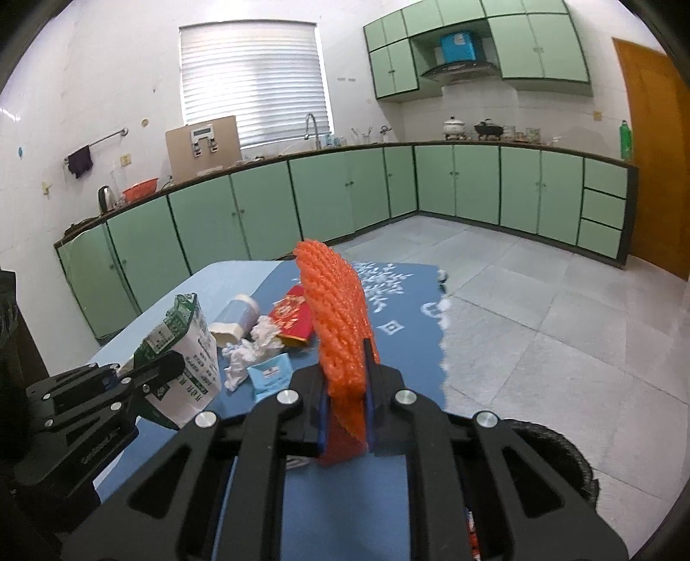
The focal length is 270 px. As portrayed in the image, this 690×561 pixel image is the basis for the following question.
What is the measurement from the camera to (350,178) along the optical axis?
2016 millimetres

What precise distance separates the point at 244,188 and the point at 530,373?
1.822m

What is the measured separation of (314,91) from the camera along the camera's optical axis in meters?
2.066

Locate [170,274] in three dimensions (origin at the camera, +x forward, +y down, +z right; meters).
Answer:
(1.405, -0.046, -1.106)

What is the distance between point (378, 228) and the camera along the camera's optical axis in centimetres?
233.4

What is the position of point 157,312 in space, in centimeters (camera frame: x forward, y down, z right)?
(44.9, 6.4, -39.5)

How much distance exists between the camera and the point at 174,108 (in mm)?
1414

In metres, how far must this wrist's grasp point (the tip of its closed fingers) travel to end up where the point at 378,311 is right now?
0.239

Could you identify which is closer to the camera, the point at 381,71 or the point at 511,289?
the point at 511,289

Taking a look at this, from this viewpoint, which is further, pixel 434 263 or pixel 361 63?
pixel 361 63

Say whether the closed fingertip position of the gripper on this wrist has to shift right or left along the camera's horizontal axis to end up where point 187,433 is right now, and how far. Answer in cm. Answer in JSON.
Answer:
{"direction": "left", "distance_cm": 4.8}

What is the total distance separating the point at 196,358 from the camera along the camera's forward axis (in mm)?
157

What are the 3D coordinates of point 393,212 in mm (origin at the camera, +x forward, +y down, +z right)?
(2412, -650, 450)

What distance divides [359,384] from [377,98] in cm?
319.3

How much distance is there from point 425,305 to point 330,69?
278.8cm

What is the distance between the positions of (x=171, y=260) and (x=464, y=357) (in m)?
1.664

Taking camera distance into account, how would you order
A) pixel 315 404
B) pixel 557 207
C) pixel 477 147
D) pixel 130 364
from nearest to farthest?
1. pixel 315 404
2. pixel 130 364
3. pixel 557 207
4. pixel 477 147

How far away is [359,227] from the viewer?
222.6 cm

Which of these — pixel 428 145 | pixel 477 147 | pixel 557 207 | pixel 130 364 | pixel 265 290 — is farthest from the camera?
pixel 428 145

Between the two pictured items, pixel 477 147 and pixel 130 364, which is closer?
pixel 130 364

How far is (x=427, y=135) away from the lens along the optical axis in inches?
102.92

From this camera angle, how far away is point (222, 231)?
1.573 m

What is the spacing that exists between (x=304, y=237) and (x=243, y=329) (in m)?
1.691

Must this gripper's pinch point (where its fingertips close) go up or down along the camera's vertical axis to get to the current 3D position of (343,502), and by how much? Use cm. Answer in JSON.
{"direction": "down", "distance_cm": 12.9}

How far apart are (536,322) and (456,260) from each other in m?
0.716

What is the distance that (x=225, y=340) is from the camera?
1.029 feet

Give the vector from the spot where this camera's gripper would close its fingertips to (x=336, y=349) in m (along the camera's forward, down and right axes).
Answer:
(-0.028, -0.010, -0.005)
